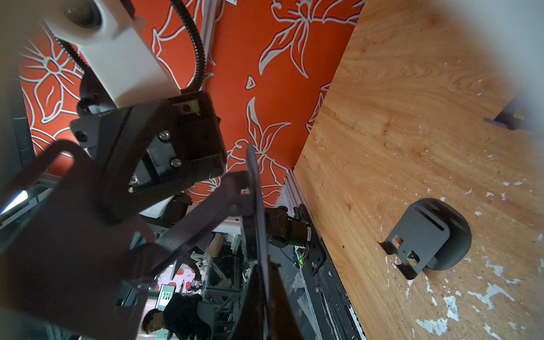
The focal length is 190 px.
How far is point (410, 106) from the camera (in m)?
0.331
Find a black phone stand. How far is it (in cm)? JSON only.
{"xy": [424, 238], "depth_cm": 24.9}
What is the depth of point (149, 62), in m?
0.127
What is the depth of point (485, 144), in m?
0.226
